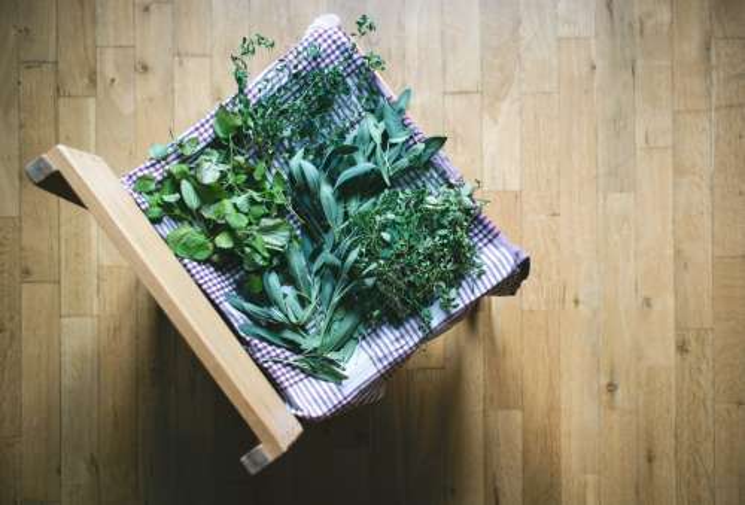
What's the straight distance from the green herb near (416, 249) over to the bunch of leaves near (221, 209) in millimetres? No need to be exact. Answer: That's roughly 236 mm.
how long is the wooden frame
I need it in millimetres. No need to be exact. Answer: Best guess, 405 mm.
How wide does the checkered cloth near (382, 337) measure in millimetres? No need to be exact. Answer: I'd estimate 419 mm.
